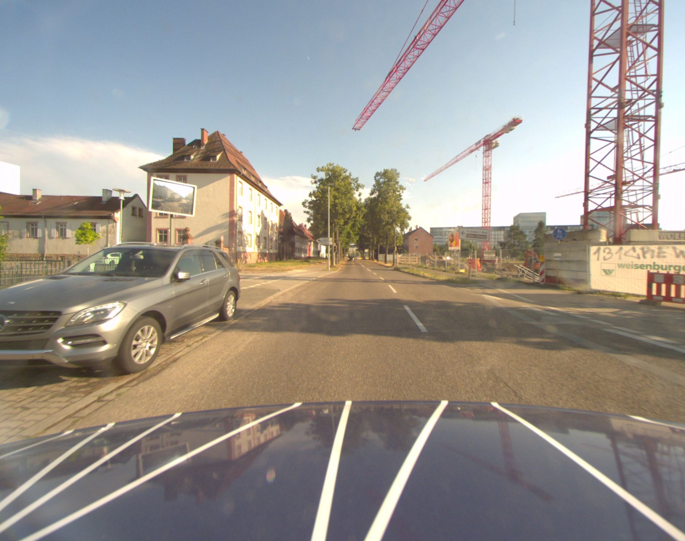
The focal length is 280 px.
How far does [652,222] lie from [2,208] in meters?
56.3

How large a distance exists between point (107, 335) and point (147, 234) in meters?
38.6

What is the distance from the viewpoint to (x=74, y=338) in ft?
10.6

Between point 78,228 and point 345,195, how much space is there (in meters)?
33.2

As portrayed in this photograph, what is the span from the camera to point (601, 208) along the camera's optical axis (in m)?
14.8

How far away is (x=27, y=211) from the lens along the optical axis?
35911 millimetres

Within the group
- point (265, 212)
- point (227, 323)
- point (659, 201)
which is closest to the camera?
point (227, 323)

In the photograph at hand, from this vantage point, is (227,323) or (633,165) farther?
(633,165)

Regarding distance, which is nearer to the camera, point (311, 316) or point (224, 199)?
point (311, 316)

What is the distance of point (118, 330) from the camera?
348 cm

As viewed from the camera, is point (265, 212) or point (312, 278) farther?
point (265, 212)

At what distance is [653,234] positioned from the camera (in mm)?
12115

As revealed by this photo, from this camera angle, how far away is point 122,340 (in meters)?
3.52

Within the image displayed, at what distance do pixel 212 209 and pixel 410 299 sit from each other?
31.9m

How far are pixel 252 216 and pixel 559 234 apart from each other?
37.1 metres

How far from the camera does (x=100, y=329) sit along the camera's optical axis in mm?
3445

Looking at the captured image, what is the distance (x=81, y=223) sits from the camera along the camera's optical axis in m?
35.4

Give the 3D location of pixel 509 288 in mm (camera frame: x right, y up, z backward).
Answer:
(8068, -873, -13574)

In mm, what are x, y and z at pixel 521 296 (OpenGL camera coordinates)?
(7197, -1048, -11271)

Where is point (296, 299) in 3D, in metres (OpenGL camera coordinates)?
(-1.75, -1.08, -10.96)

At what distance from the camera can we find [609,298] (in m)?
10.4

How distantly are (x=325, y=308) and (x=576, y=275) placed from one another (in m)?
13.9

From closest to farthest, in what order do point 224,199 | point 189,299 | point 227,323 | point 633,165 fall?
1. point 189,299
2. point 227,323
3. point 633,165
4. point 224,199
